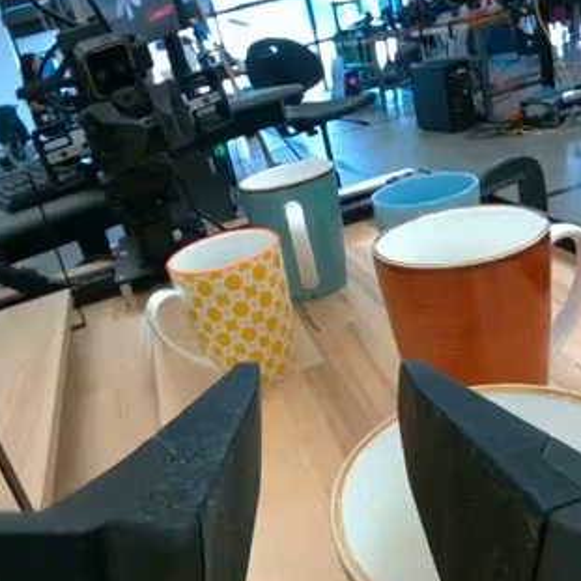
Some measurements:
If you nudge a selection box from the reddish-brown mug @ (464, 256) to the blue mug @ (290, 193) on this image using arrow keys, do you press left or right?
left

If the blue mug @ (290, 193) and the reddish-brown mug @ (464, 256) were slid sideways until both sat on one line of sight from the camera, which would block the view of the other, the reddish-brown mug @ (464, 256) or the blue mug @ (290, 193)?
the reddish-brown mug

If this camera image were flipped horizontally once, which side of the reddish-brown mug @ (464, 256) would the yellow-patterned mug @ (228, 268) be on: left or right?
right

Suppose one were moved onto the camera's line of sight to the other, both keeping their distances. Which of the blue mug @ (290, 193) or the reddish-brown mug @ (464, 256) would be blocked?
the blue mug

